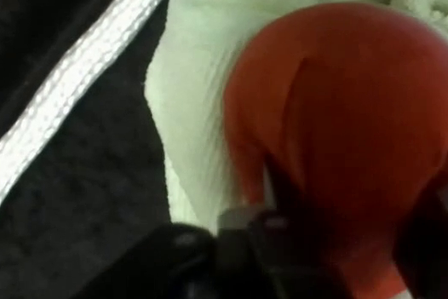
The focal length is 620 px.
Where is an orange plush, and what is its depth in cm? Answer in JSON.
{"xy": [356, 104], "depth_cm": 13.5}
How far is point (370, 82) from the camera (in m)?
0.134
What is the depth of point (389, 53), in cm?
13.5
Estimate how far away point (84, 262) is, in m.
0.243
